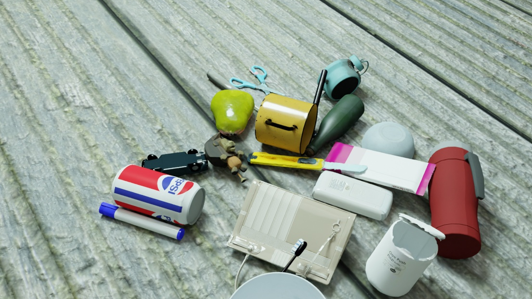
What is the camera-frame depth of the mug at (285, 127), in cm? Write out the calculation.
Edges: (256, 114), (313, 131)
Actual span across the view ≈ 11.0 cm
Span in the image = √((313 − 256)² + (131 − 114)²) = 59 px
Focal length ≈ 440 px
Distance = focal length × actual span ÷ span in the image = 440 × 11.0 ÷ 59 = 82.0 cm
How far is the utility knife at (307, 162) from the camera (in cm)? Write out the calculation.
Edges: (248, 157), (366, 170)
Actual span across the view ≈ 21.7 cm
Span in the image = √((366 − 248)² + (170 − 157)²) = 119 px
Distance = focal length × actual span ÷ span in the image = 440 × 21.7 ÷ 119 = 80.2 cm
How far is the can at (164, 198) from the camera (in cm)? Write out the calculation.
Edges: (112, 181), (202, 208)
Actual span across the view ≈ 15.1 cm
Span in the image = √((202 − 112)² + (208 − 181)²) = 94 px
Distance = focal length × actual span ÷ span in the image = 440 × 15.1 ÷ 94 = 70.7 cm
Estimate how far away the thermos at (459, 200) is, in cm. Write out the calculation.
Edges: (455, 141), (455, 259)
Actual span across the view ≈ 20.0 cm
Span in the image = 259 − 141 = 118 px
Distance = focal length × actual span ÷ span in the image = 440 × 20.0 ÷ 118 = 74.6 cm
